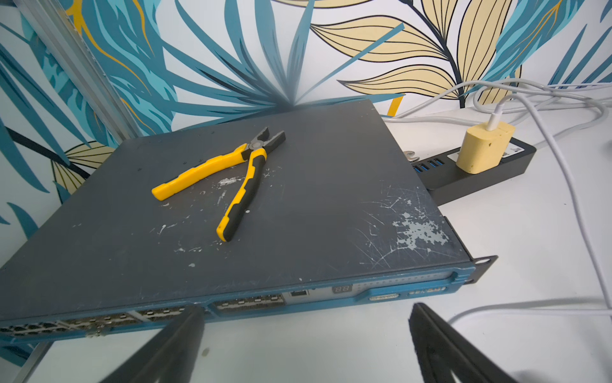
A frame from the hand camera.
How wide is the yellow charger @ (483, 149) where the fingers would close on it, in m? 0.047
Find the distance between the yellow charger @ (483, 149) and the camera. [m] 0.225
